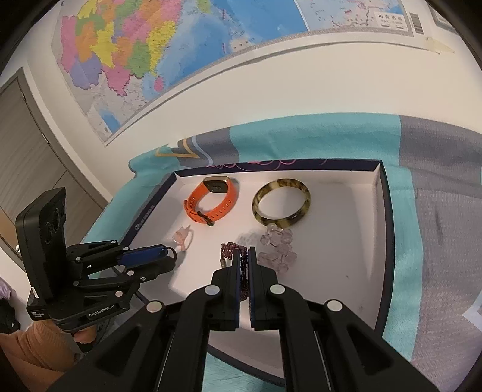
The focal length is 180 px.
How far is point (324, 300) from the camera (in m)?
0.113
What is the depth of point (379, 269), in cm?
10.2
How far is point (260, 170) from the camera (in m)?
0.214
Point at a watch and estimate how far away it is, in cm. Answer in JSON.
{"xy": [211, 184], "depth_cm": 23.7}
